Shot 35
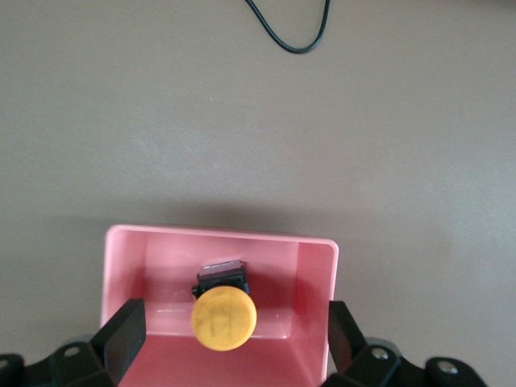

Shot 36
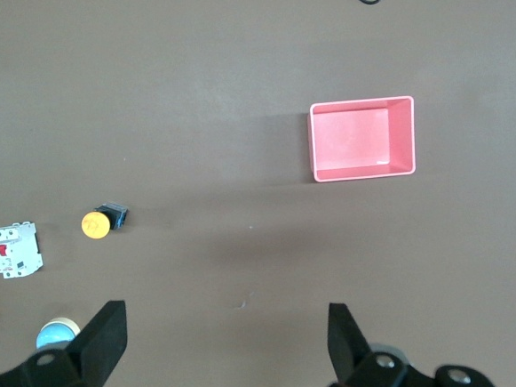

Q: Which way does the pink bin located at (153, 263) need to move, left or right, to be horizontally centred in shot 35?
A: Right.
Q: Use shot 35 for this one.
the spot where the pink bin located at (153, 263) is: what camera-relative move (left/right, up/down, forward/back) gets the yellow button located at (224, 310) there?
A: 2.6 inches left, then 0.5 inches up, then 2.8 inches forward.
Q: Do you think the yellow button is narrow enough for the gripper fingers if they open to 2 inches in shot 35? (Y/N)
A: Y.
